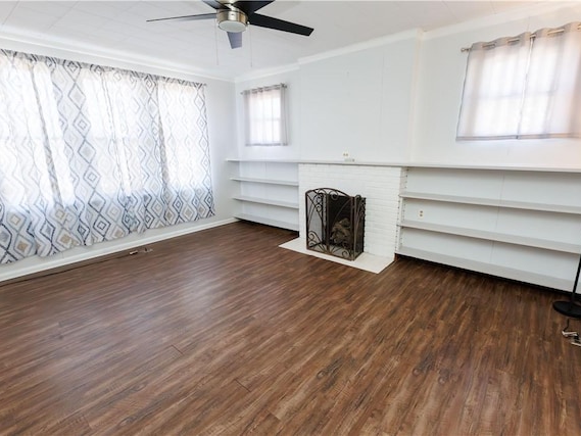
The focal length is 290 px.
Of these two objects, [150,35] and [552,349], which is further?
[150,35]

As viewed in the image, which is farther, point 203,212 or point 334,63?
point 203,212

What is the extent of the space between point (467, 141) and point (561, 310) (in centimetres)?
183

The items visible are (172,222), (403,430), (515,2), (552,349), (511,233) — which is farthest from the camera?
(172,222)

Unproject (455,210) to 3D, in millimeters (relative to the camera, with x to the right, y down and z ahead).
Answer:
(1941, -83, 3381)

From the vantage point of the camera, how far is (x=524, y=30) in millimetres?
2744

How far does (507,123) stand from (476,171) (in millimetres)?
540

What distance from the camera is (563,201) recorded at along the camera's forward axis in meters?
2.77

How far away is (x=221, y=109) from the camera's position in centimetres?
523

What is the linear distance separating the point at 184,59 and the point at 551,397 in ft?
17.1

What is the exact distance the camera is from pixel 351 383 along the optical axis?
5.95 feet

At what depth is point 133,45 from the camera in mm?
3583

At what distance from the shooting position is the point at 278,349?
6.99ft

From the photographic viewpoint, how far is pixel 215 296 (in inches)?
114

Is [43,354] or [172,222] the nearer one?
[43,354]

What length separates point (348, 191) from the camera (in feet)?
12.9

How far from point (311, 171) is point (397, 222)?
142 centimetres

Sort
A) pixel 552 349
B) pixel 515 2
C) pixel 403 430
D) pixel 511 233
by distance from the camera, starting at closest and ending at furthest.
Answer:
pixel 403 430 < pixel 552 349 < pixel 515 2 < pixel 511 233

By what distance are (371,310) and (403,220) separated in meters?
1.57

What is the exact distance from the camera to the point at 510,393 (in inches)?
67.6

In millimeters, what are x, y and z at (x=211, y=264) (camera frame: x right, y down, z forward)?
(-1000, 599, 3695)

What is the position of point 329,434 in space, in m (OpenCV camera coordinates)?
(0.20, 1.12, 1.50)

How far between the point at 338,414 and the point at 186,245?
11.3ft
